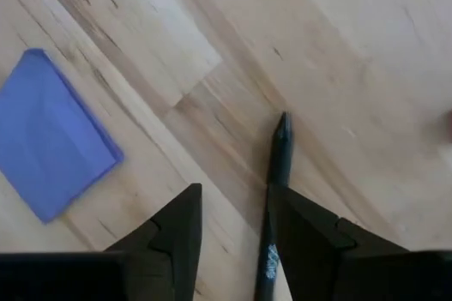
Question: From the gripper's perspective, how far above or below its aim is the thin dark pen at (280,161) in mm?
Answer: 5 mm up in the tool frame.

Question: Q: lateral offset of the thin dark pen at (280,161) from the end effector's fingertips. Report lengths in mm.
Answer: Maybe 21 mm to the right.

